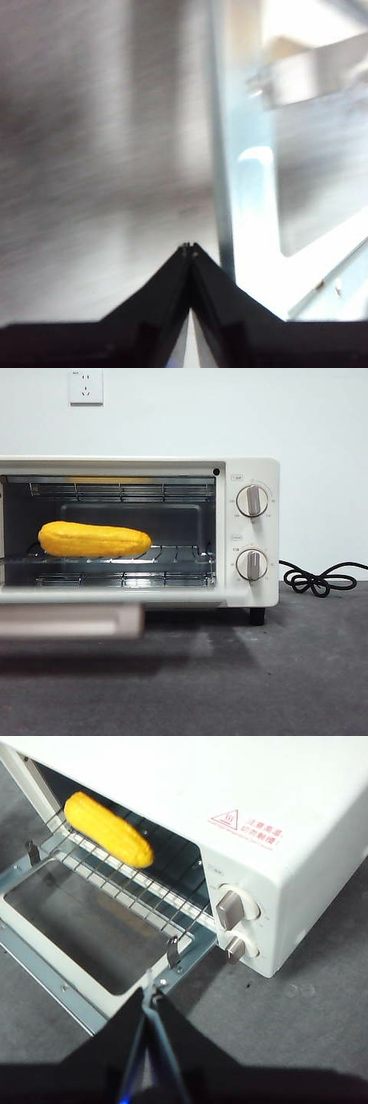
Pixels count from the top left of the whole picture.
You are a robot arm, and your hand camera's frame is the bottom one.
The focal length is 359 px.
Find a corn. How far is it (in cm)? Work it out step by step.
Pixel: (107, 830)
Opposite edges: (99, 845), (119, 817)
Size in pixels = √((119 − 99)² + (845 − 817)²) = 34 px
Real size ≈ 3.7 cm
Distance = focal length × real size ÷ size in pixels = 359 × 3.7 ÷ 34 = 39.1 cm
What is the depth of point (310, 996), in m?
0.374
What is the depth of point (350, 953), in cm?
38.4
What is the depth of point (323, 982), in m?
0.377
